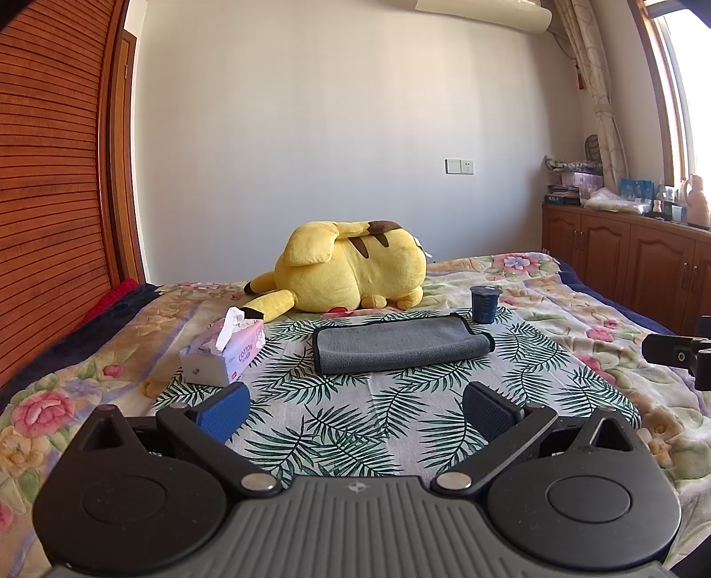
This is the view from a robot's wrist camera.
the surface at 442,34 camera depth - 142.7 centimetres
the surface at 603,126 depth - 130.1 centimetres
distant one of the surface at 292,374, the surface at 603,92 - The surface at 603,92
